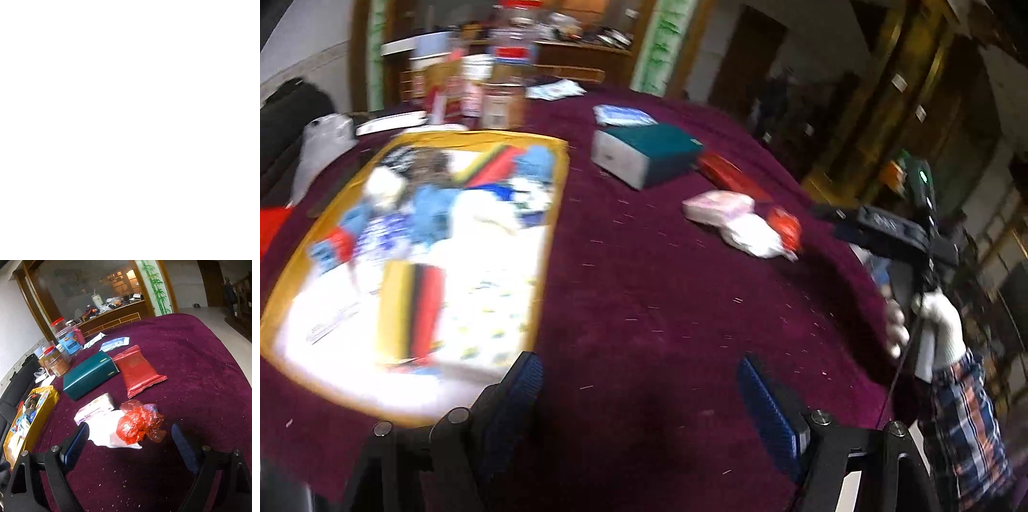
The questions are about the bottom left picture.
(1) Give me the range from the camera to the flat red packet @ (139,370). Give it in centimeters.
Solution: 25.5
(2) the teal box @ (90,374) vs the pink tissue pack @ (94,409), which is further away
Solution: teal box
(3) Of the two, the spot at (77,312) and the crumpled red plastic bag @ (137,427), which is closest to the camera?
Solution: crumpled red plastic bag @ (137,427)
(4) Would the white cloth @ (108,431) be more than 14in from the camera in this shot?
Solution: nope
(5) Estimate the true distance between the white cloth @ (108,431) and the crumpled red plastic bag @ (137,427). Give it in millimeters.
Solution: 49
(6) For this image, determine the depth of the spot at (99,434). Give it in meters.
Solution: 0.176
